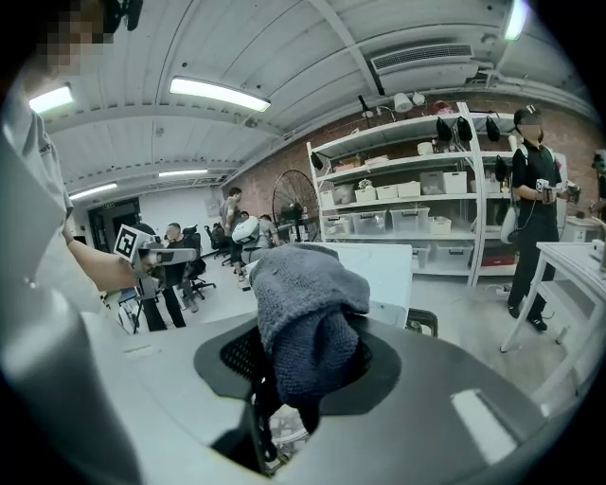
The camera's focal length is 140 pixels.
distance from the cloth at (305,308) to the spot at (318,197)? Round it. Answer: 2.1 metres
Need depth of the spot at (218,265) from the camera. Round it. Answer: 3.5 metres
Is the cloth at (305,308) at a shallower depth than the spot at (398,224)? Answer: yes
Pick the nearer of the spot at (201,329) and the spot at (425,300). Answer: the spot at (201,329)
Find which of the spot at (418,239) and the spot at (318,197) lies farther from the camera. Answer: the spot at (318,197)
